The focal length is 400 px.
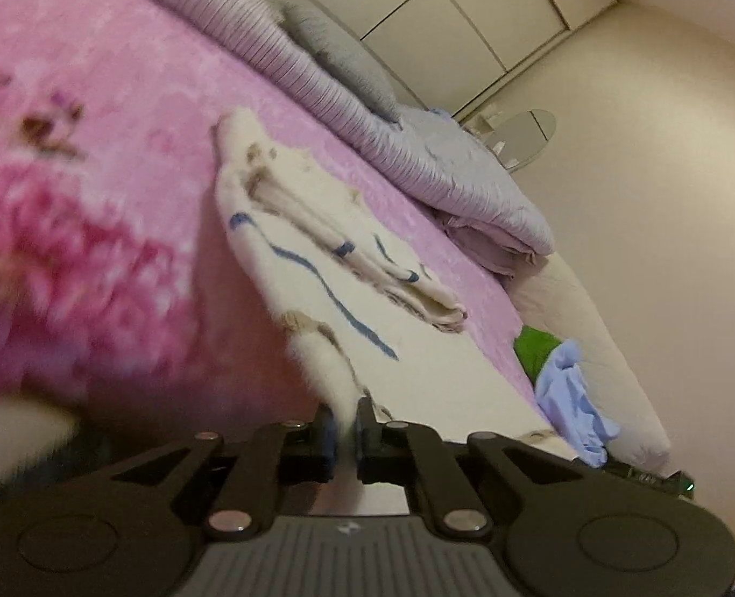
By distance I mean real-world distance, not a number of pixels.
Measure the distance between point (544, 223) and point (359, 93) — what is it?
0.821 meters

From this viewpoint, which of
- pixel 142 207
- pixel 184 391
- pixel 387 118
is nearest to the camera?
pixel 184 391

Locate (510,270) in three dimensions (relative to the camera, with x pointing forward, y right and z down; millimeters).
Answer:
(1451, 540, -109)

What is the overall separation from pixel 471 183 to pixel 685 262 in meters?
0.974

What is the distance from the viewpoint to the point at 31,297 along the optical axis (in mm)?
155

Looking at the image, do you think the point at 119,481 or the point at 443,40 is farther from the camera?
the point at 443,40

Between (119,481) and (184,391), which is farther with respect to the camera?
(184,391)

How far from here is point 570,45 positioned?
2.023 metres

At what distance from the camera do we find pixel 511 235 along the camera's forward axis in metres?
1.307

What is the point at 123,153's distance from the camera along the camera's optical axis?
0.903 feet

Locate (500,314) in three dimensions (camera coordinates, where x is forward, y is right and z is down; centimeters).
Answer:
(117.8, 40.6, 4.8)

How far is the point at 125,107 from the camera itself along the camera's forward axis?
317 mm

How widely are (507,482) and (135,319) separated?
21.2 centimetres

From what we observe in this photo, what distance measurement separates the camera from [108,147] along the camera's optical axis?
0.262 m

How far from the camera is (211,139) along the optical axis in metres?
0.428

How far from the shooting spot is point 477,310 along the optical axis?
99.3 centimetres

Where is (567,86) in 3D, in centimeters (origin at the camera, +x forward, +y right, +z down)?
(192.9, 119.0, -126.6)

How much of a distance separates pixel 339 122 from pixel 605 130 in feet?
5.112

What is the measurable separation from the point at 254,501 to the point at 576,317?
146.2cm

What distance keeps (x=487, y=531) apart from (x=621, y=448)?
1.348 metres

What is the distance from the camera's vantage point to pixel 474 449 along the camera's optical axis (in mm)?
88

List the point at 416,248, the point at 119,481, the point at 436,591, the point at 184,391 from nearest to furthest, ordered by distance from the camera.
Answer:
the point at 436,591
the point at 119,481
the point at 184,391
the point at 416,248

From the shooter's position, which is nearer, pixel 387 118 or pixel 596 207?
pixel 387 118
